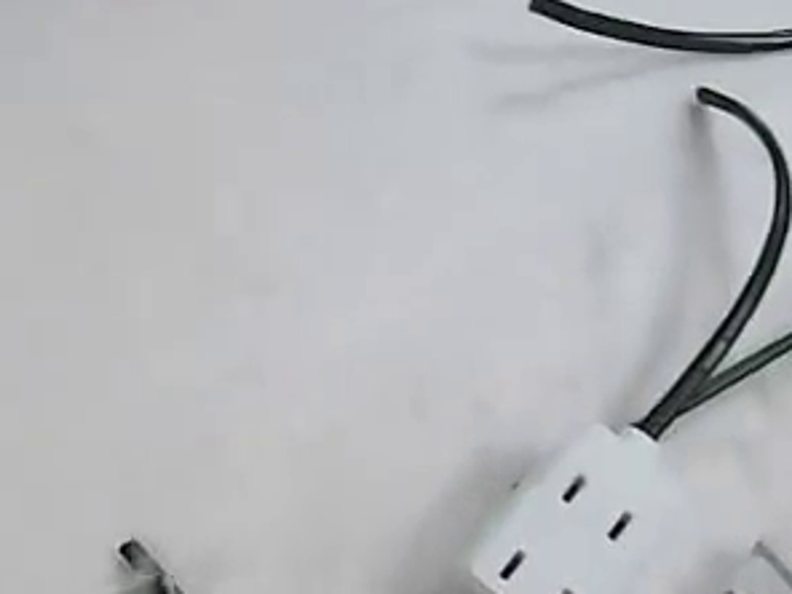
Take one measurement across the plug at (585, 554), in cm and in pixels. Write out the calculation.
True span ≈ 3.1 cm
Edges: (512, 494), (625, 587)
Span in the image = √((625 − 512)² + (587 − 494)²) = 146 px
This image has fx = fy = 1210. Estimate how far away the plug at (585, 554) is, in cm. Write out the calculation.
Distance = focal length × true span ÷ span in the image = 1210 × 3.1 ÷ 146 = 25.7 cm
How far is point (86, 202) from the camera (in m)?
0.324
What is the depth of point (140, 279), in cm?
31.1
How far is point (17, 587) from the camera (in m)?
0.269
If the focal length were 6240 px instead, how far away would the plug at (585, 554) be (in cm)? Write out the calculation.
Distance = focal length × true span ÷ span in the image = 6240 × 3.1 ÷ 146 = 132.5 cm
